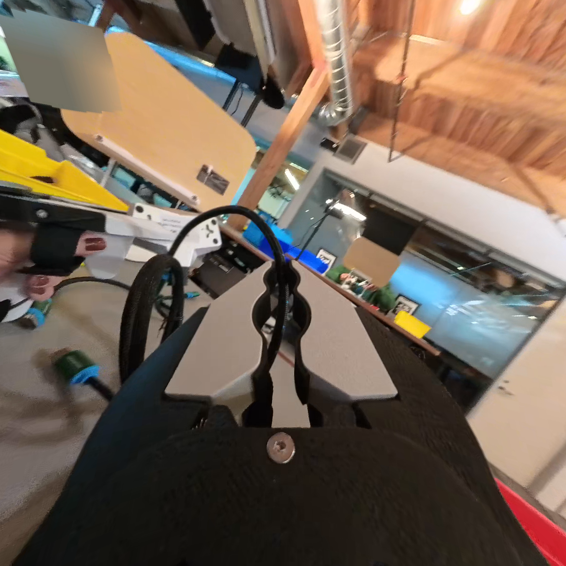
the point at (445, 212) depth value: 3.43 meters
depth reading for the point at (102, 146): 0.46 meters
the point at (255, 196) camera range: 3.04 meters
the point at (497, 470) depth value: 2.97 meters
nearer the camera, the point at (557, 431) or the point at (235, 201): The point at (557, 431)
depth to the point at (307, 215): 4.24 meters
